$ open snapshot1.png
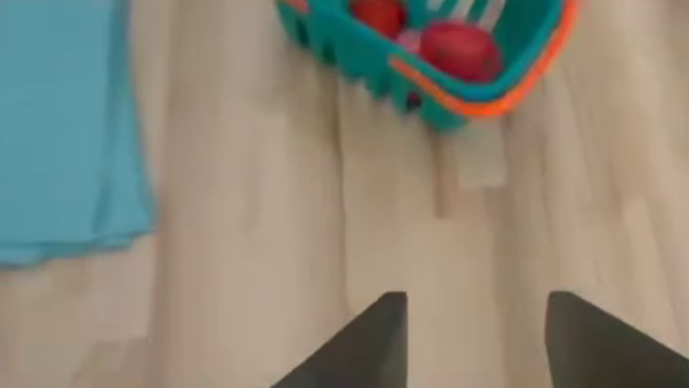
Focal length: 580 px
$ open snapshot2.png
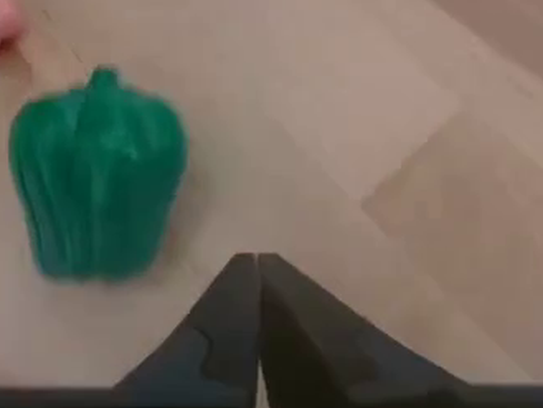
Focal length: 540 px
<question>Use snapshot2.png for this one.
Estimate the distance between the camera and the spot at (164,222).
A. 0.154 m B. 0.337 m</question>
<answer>A</answer>
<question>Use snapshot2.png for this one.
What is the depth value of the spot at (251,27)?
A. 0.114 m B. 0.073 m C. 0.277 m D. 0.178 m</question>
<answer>D</answer>
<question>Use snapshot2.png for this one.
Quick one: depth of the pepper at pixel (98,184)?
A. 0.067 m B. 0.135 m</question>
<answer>B</answer>
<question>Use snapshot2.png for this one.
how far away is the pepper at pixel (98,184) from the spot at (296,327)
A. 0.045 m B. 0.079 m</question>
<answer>B</answer>
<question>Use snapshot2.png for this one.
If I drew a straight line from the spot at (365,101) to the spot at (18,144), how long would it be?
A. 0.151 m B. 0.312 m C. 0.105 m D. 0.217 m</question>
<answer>C</answer>
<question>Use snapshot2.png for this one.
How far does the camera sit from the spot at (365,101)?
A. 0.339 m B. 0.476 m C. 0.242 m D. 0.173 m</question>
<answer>D</answer>
